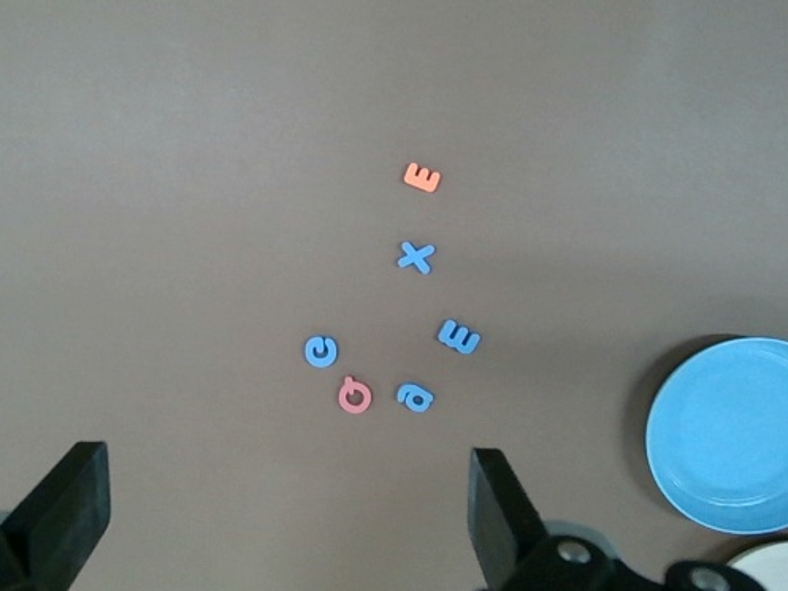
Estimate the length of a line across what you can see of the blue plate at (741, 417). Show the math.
Physical span ≈ 19.6 cm
Edges: (738, 339), (738, 533)
Span in pixels = 533 − 339 = 194 px
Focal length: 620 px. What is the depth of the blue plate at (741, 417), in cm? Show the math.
Distance = focal length × physical span ÷ span in pixels = 620 × 19.6 ÷ 194 = 62.6 cm
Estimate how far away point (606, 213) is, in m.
0.601
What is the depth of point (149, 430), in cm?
64.8
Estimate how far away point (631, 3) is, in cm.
58.0
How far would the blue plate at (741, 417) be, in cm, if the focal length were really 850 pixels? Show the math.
Distance = focal length × physical span ÷ span in pixels = 850 × 19.6 ÷ 194 = 85.9 cm
